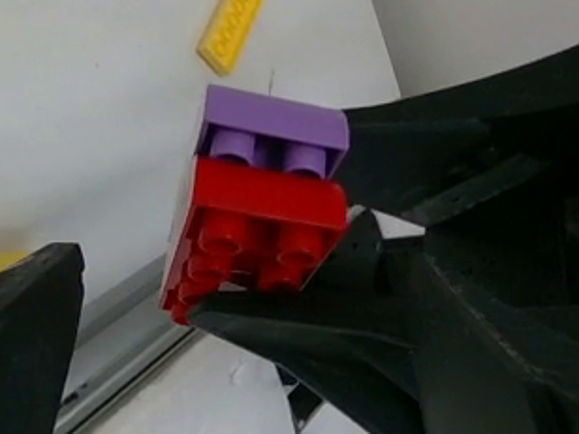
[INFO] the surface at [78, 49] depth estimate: 19in
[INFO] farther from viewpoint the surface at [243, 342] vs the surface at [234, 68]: The surface at [234, 68]
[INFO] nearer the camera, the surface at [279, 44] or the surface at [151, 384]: The surface at [151, 384]
